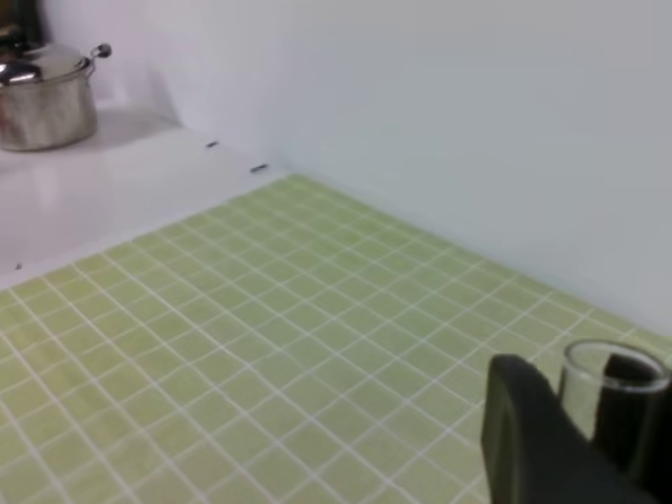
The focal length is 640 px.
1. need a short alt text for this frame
A wrist-camera view of a green gridded mat on a white surface, with a shiny metal pot in the far corner and a clear, round-rimmed object by the dark gripper.
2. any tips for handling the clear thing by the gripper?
Grip it gently and keep it upright, since it may be fragile or slippery.
3. Can you estimate how far the steel pot located at column 42, row 99 is from the surface at column 550, row 135? (Unit: mm)
864 millimeters
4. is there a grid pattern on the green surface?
Yes, white grid lines.
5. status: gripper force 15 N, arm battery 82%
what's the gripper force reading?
The gripper force is 15 N.
